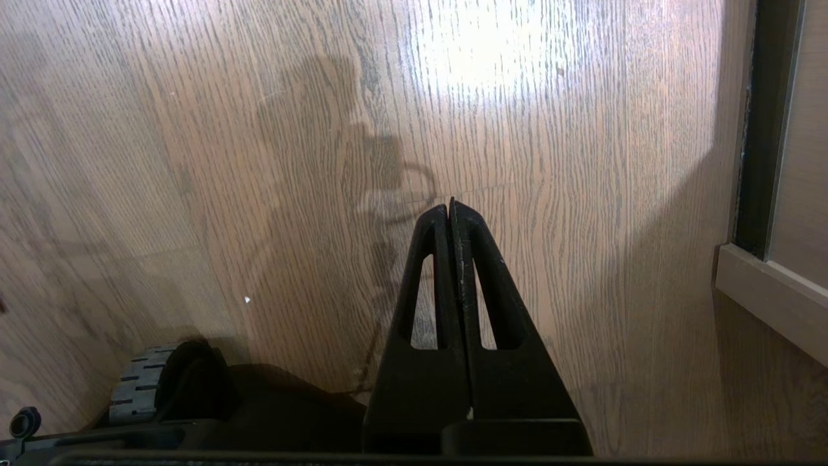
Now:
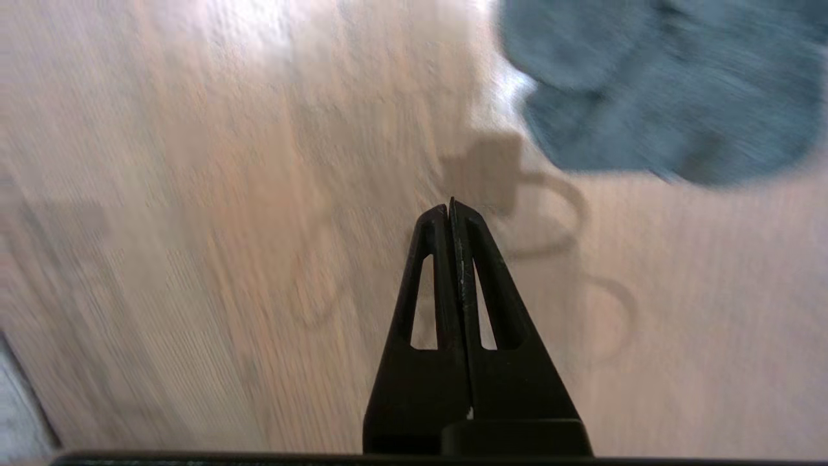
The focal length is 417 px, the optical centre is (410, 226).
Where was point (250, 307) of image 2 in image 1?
[180, 116]
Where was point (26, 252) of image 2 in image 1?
out of view
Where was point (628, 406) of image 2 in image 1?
[469, 152]
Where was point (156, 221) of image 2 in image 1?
[93, 45]
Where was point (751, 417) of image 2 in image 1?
[546, 147]
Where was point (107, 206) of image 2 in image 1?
[45, 37]
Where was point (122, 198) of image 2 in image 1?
[59, 27]
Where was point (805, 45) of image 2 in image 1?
out of view
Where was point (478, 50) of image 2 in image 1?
out of view
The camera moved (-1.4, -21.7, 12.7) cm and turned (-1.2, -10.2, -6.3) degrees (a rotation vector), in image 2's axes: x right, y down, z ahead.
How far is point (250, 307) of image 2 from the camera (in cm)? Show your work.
Match in image 1: (180, 116)
Lens distortion: small
Without the rotation = (180, 116) rotated by (1.2, 10.2, 6.3) degrees = (280, 96)
Parallax in y = 96 - 307 = -211 px
Pixels from centre = 96 - 226 = -130 px
Depth = (focal length × move down - pixels from centre × move ahead) / parallax = (417 × (-21.7) - (-130) × 12.7) / (-211) = (-9048.9 - (-1651)) / (-211) = -7397.9 / (-211) = 35.1 cm
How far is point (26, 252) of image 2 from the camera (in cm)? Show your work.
Match in image 1: out of view, so can't triangulate
Estimated depth ≈ 38.0 cm
